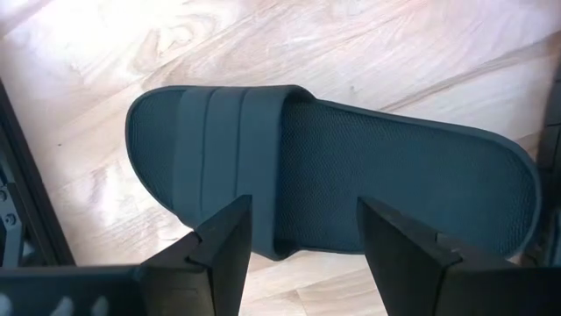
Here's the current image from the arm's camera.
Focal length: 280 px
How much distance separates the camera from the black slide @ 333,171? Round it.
Looks like 7 in.
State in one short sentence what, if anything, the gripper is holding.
The gripper is not holding anything; its fingers are open.
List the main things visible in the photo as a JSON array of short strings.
["dark slide sandal", "light wood-grain surface", "black gripper fingers"]
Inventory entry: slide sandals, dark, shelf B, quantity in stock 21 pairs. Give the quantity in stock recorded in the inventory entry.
21 pairs
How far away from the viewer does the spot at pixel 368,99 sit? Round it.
The spot at pixel 368,99 sits about 7 in away.
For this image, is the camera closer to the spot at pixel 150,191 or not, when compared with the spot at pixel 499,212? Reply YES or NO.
NO
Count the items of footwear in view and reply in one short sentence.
There is one item of footwear in view.
